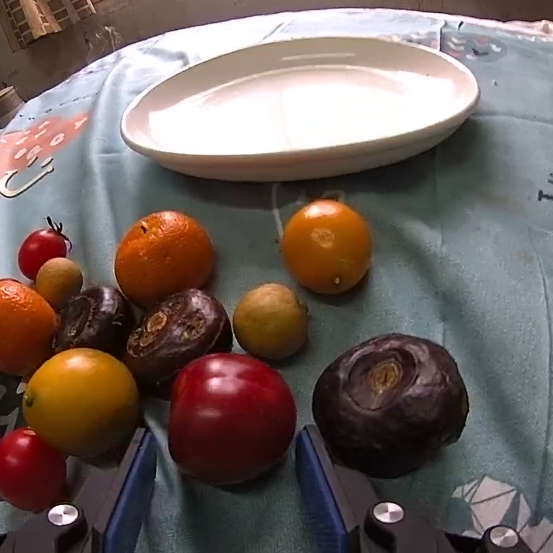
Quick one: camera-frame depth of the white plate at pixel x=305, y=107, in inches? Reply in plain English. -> The white plate at pixel x=305, y=107 sits 10.1in from the camera.
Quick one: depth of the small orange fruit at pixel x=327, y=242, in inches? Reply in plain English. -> The small orange fruit at pixel x=327, y=242 sits 5.5in from the camera.
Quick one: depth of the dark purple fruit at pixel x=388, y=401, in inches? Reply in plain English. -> The dark purple fruit at pixel x=388, y=401 sits 4.0in from the camera.
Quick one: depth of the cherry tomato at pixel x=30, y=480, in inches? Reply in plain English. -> The cherry tomato at pixel x=30, y=480 sits 4.8in from the camera.
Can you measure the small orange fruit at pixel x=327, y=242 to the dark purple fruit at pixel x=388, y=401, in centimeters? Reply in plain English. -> The distance separating the small orange fruit at pixel x=327, y=242 and the dark purple fruit at pixel x=388, y=401 is roughly 6.5cm.
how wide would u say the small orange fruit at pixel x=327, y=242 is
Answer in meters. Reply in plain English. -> To grasp the small orange fruit at pixel x=327, y=242, the gripper must open about 0.036m.
